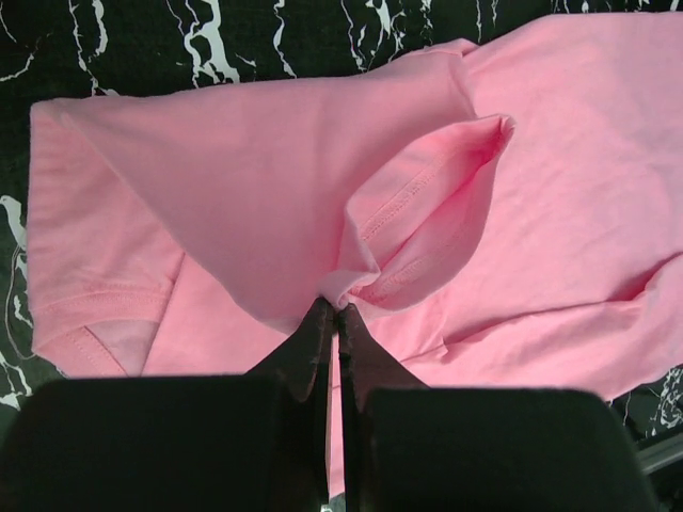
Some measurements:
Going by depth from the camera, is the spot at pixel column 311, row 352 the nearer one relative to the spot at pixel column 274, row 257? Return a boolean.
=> True
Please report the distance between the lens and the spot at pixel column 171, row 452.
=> 1.2 in
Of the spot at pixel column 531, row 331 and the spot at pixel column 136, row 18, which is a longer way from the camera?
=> The spot at pixel column 531, row 331
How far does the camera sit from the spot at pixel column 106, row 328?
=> 9.1 in
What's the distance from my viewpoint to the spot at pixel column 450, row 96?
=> 10.3 in
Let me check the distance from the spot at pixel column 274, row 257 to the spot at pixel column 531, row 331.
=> 9.1 in
